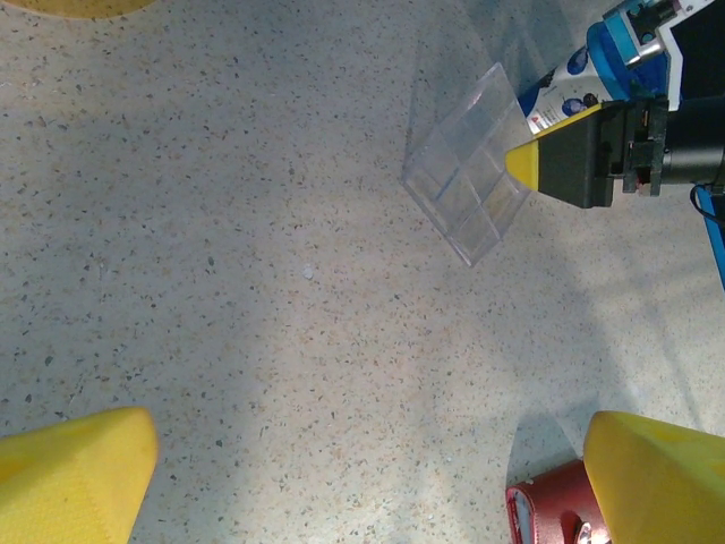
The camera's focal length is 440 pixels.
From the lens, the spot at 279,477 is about 10.3 inches away.
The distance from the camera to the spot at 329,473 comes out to 11.0 inches.
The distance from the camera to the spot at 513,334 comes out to 15.3 inches.
